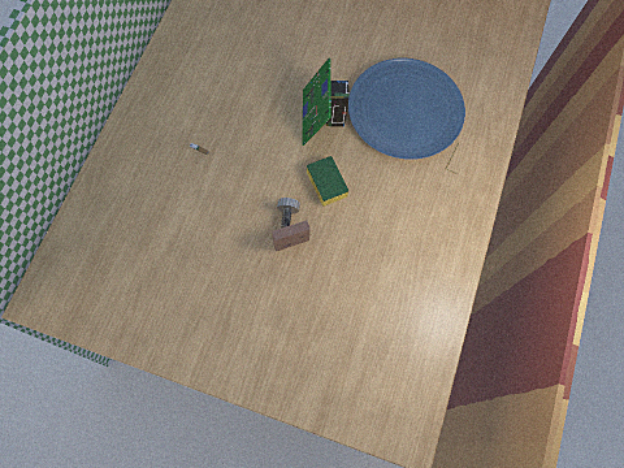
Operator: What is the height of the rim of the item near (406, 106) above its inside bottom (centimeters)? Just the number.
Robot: 1.6
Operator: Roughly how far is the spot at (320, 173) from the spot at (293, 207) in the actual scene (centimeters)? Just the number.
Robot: 10.1
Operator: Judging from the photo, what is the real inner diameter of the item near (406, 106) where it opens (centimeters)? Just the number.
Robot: 26.3
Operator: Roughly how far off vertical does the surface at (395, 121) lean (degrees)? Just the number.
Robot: 90
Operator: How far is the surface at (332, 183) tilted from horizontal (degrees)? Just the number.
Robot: 0
